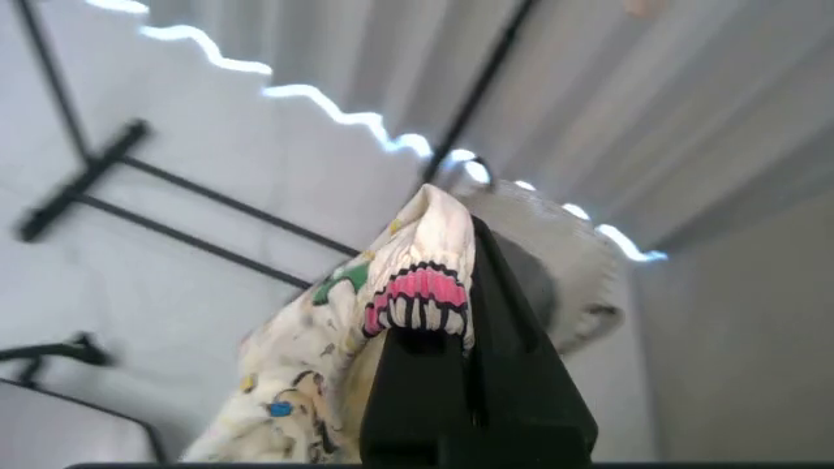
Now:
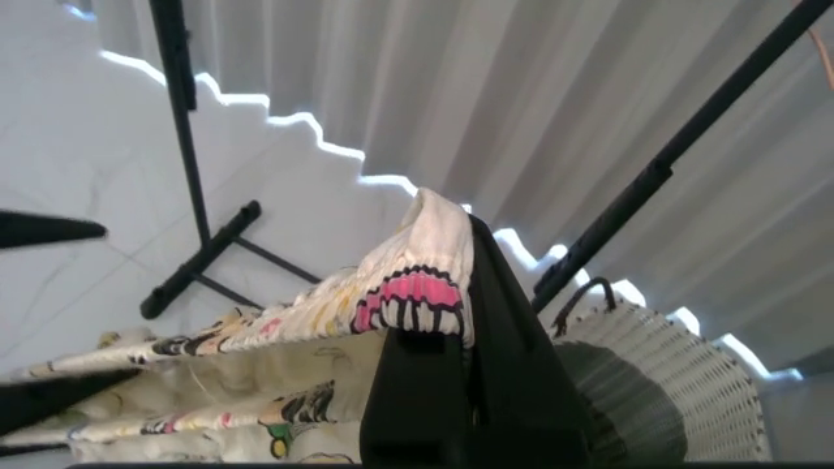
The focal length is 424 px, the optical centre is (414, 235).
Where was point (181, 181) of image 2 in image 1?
[49, 99]
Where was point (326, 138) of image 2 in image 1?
[222, 54]
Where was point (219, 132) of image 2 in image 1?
[89, 44]
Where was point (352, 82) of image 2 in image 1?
out of view
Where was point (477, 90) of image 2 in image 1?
out of view
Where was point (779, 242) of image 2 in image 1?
[641, 136]
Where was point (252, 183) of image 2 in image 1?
[136, 100]
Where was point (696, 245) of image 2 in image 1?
[576, 144]
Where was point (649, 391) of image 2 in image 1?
[531, 265]
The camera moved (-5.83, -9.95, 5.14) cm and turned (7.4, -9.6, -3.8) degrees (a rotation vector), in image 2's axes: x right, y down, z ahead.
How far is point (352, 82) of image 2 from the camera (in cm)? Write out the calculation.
Match in image 1: out of view, so can't triangulate
Depth ~ 120.8 cm
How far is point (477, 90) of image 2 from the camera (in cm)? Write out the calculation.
Match in image 1: out of view, so can't triangulate
Depth ~ 106.3 cm
